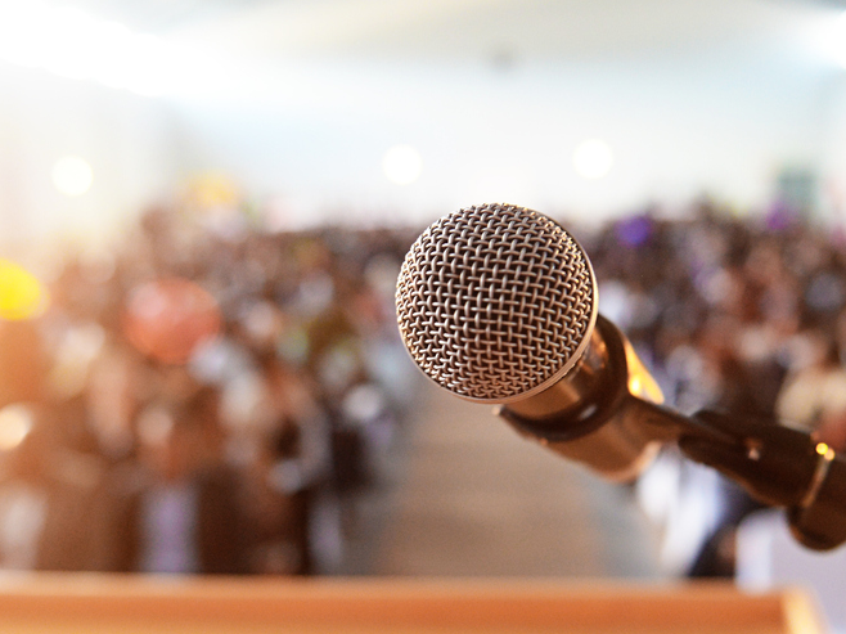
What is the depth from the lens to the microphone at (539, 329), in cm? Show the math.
Edge pixels: (471, 206), (621, 481)
Physical span across the line of sight ≈ 18.9 cm
Span in pixels = √((621 − 471)² + (481 − 206)²) = 313 px
Focal length ≈ 960 px
Distance from the camera = focal length × physical span / span in pixels = 960 × 18.9 / 313 = 58.0 cm
